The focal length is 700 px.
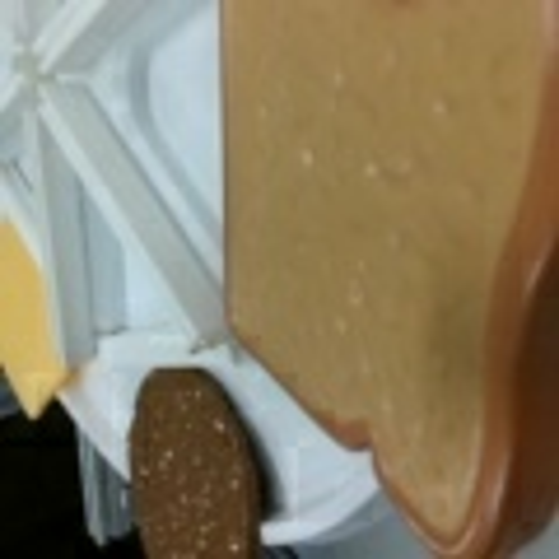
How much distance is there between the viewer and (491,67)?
74 mm

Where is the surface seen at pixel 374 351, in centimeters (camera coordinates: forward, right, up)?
(10.5, 1.1, -0.7)

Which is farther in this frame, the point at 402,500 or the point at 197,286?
the point at 197,286

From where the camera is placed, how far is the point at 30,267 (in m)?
0.25

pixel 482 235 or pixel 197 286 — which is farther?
pixel 197 286

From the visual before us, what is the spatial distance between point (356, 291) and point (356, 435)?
25mm

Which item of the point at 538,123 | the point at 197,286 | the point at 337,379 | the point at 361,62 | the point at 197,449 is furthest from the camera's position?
the point at 197,449

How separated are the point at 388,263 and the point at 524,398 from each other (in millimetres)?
26

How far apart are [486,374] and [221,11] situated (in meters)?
0.08

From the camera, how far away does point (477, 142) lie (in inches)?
3.07

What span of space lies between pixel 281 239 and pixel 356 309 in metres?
0.02

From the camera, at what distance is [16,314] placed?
0.25 meters

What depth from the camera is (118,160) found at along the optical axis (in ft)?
0.56

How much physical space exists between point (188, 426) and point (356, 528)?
63 mm

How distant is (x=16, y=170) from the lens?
0.807 ft

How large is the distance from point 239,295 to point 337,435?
0.04 m

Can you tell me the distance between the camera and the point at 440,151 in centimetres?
8.3

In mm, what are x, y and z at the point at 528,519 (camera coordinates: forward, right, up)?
(91, 29, -28)

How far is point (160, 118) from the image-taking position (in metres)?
0.17

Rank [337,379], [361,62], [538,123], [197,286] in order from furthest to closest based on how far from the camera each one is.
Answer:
[197,286] > [337,379] > [361,62] > [538,123]

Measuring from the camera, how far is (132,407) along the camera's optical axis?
24.2 cm

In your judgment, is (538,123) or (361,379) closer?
(538,123)

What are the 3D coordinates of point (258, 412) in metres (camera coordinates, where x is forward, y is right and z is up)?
(0.182, -0.011, -0.029)
